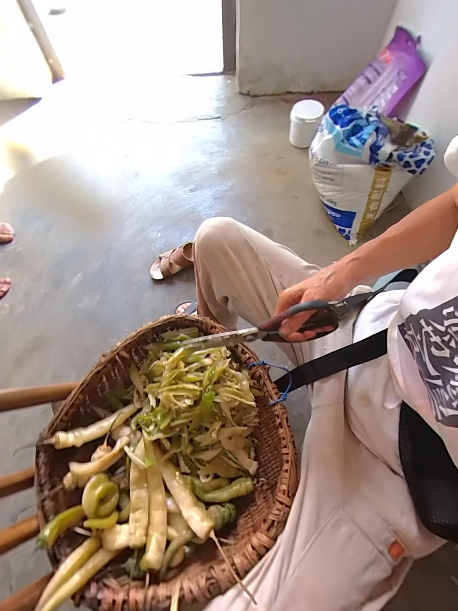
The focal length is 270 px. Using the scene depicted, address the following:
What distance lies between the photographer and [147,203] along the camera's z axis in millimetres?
1151

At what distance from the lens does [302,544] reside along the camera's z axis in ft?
1.03

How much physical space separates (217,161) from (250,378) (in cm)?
128.3

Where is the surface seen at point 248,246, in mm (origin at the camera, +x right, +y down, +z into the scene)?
(34, -102, 460)

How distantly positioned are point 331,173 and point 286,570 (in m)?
1.12

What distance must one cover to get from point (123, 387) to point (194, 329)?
174mm

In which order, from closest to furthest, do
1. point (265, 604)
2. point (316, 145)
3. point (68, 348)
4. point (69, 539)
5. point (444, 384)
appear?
point (444, 384) < point (265, 604) < point (69, 539) < point (68, 348) < point (316, 145)

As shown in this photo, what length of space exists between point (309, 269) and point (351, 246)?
0.71m

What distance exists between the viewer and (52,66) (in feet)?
3.92

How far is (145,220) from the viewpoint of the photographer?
110.2 cm

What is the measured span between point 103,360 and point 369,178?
3.446ft

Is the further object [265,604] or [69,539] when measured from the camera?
[69,539]

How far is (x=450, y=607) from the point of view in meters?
0.58

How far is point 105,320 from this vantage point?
0.91 m

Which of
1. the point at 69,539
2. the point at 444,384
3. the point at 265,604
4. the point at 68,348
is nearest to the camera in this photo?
the point at 444,384

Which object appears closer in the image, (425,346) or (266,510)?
(425,346)

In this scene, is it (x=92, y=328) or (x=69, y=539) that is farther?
(x=92, y=328)

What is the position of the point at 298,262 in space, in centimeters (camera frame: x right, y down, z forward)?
(13.0, -8.0, 49.4)

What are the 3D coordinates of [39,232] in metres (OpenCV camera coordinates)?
(-0.791, -0.305, 1.111)

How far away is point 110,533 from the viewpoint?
361mm

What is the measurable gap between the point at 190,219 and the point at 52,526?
1.04 meters

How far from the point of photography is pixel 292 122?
139.8 cm

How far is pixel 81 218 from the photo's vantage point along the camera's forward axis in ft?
3.48
